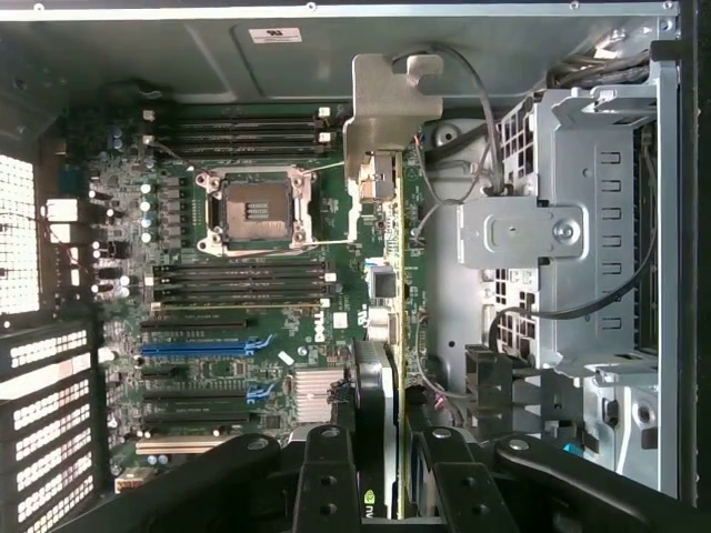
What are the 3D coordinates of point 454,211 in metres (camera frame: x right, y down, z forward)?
(0.089, -0.053, 0.385)

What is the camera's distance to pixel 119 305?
37.2cm

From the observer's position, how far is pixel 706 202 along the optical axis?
0.231m

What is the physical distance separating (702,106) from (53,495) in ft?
1.583

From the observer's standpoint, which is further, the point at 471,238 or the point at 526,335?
the point at 526,335

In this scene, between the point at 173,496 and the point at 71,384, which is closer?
the point at 173,496

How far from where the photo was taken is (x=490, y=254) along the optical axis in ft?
0.976

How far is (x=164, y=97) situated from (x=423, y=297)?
273 millimetres

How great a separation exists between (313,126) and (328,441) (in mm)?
310

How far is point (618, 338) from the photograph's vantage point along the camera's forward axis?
299 millimetres

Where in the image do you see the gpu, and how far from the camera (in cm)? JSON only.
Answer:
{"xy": [383, 110], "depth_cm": 11.7}

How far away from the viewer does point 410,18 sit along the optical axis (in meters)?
0.245

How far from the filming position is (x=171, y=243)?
1.202 ft

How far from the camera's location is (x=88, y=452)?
35.7 centimetres

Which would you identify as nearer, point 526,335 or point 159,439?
point 526,335

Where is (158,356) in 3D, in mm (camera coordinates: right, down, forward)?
(-168, 73, 374)

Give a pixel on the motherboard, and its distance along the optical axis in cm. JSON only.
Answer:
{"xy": [222, 279], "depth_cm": 37.2}

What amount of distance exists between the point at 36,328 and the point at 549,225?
0.366m

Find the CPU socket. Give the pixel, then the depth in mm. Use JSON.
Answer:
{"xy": [253, 210], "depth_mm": 370}

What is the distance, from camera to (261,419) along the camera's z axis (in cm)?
37.7
